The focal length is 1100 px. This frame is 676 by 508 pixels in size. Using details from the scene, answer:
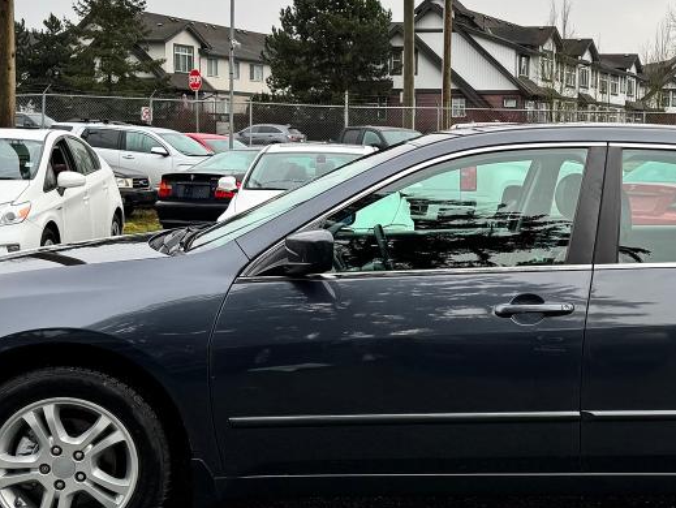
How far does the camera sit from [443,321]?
3929 mm

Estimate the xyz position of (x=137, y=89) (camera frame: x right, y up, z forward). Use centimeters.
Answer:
(-1055, 883, 6168)

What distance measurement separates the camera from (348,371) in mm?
3950

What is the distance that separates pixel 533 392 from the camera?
12.8 ft

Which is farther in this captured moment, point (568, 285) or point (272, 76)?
point (272, 76)

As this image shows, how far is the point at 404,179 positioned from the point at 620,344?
1.01 metres

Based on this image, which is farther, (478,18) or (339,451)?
(478,18)

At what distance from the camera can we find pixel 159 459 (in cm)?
406

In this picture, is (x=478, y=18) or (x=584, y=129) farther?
(x=478, y=18)

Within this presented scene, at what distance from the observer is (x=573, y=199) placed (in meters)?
4.05

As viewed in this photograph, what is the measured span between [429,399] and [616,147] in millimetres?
1191

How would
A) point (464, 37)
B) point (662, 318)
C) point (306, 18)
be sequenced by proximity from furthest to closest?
point (464, 37)
point (306, 18)
point (662, 318)

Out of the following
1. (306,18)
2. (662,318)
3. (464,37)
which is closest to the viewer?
(662,318)

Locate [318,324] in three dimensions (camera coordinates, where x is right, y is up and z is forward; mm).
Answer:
(-63, -254, 3974)

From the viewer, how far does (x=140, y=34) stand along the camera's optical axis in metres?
63.6

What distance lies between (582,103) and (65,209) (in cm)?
5043

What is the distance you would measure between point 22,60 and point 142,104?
2829 cm

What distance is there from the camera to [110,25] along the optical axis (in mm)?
61753

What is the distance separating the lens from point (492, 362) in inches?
154

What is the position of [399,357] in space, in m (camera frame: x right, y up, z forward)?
(0.22, -0.37, 3.93)

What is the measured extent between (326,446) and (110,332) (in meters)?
0.86

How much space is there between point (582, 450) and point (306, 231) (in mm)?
1288

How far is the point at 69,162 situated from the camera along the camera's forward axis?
483 inches
